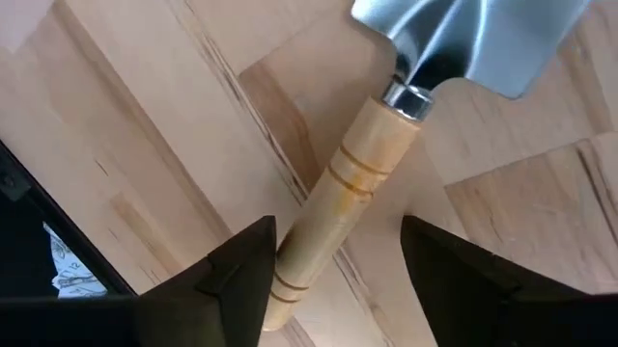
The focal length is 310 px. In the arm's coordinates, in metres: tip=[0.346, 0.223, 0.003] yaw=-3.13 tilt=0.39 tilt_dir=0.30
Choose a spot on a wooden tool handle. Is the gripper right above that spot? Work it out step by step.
Wooden tool handle: at (380, 134)
Going straight down, the gripper lands at: (344, 227)
Gap right in the image: about 0.010 m
Gap up in the image: about 0.040 m
Image right, in the arm's axes = (cos(yaw), sin(yaw)) = (cos(-3.13), sin(-3.13)) = (-1.000, -0.012)
Image up, in the arm's axes = (-sin(yaw), cos(yaw)) = (0.012, -1.000)
Move = gap right * image right + gap up * image up = 0.010 * (-1.000, -0.012) + 0.040 * (0.012, -1.000) = (-0.010, -0.040) m
New position = tip + move = (0.346, 0.223) + (-0.010, -0.040) = (0.336, 0.183) m
Length of the move = sqrt((-0.010)^2 + (-0.040)^2) = 0.041 m
Lined up (within 0.02 m)? 0.041 >= 0.02, so no
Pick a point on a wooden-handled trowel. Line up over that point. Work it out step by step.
Wooden-handled trowel: at (486, 41)
Going straight down, the gripper lands at: (344, 227)
Gap right in the image: about 0.031 m
Gap up in the image: about 0.061 m
Image right, in the arm's axes = (cos(yaw), sin(yaw)) = (cos(-3.13), sin(-3.13)) = (-1.000, -0.012)
Image up, in the arm's axes = (-sin(yaw), cos(yaw)) = (0.012, -1.000)
Move = gap right * image right + gap up * image up = 0.031 * (-1.000, -0.012) + 0.061 * (0.012, -1.000) = (-0.030, -0.061) m
New position = tip + move = (0.346, 0.223) + (-0.030, -0.061) = (0.316, 0.162) m
Length of the move = sqrt((-0.030)^2 + (-0.061)^2) = 0.068 m
Lined up already (within 0.02 m)? 0.068 >= 0.02, so no
